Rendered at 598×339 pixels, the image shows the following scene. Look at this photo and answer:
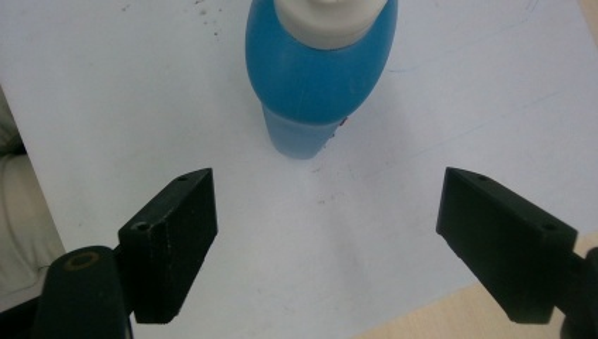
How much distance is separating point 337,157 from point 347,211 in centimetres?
4.7

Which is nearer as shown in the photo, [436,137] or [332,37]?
[332,37]

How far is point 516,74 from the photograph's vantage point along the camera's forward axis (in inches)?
10.74

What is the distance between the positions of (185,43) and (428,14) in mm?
217

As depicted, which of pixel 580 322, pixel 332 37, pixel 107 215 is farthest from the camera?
pixel 107 215

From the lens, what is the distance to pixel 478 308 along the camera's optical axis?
265 mm

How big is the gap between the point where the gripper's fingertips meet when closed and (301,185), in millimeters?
152

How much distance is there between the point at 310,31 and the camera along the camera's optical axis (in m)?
0.086

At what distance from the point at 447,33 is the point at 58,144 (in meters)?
0.354

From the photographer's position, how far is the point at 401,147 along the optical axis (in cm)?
26.8

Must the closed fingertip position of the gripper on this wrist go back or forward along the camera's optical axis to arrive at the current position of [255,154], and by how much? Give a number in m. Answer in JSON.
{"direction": "forward", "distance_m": 0.152}

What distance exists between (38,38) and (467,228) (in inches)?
13.77

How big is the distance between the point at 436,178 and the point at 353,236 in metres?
0.089

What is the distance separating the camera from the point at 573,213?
0.270 metres

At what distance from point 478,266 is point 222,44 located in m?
0.256

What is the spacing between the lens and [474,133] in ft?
0.886

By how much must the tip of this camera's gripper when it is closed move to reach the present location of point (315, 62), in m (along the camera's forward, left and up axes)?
(-0.015, 0.004, 0.040)

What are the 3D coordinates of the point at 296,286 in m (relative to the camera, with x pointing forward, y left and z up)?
(0.261, 0.001, -0.100)

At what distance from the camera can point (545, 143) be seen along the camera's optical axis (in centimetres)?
27.1

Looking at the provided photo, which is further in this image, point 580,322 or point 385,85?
point 385,85

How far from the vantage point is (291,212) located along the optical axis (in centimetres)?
26.3

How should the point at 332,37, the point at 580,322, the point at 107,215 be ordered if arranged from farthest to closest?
1. the point at 107,215
2. the point at 332,37
3. the point at 580,322

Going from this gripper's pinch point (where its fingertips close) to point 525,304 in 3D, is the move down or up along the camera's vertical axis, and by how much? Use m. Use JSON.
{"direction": "down", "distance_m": 0.024}

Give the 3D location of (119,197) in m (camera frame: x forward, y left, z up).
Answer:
(0.260, 0.153, -0.024)

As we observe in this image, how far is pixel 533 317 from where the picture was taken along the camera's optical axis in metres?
0.070

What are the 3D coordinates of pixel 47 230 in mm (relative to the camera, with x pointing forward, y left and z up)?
(374, 309, -76)

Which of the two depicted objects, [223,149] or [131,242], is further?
[223,149]
